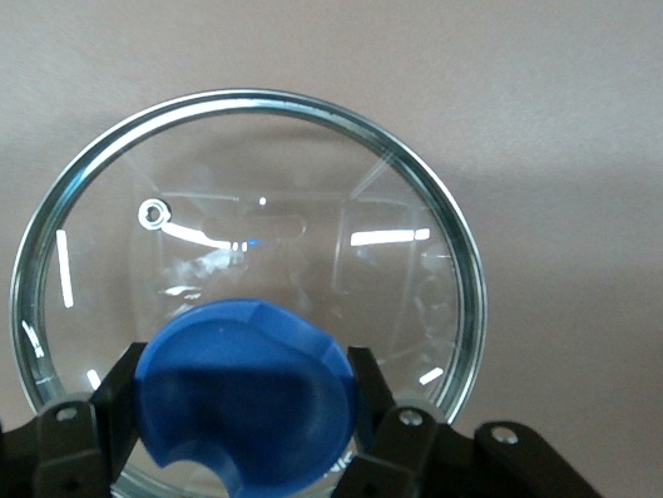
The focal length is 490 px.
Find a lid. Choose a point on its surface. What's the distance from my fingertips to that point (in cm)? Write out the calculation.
Where the fingertips would meet: at (250, 386), depth ≈ 16.4 cm
Lid: at (267, 196), depth ≈ 25.7 cm
Forward = object depth − fingertip depth = 25.7 − 16.4 = 9.3 cm
Right of the fingertips ≈ 0.3 cm
Down from the fingertips ≈ -6.5 cm
Total distance = √(forward² + right² + down²) = √(9.3² + 0.3² + (-6.5)²) = 11.4 cm
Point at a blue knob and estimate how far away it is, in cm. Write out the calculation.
Pixel: (245, 390)
Edges: (143, 354), (347, 441)
Apparent size = √((347 − 143)² + (441 − 354)²) = 222 px
Real size ≈ 6.1 cm
Depth = focal length × real size ÷ apparent size = 490 × 6.1 ÷ 222 = 13.5 cm
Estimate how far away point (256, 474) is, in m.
0.14
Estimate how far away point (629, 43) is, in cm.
26.7
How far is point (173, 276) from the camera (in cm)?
25.9
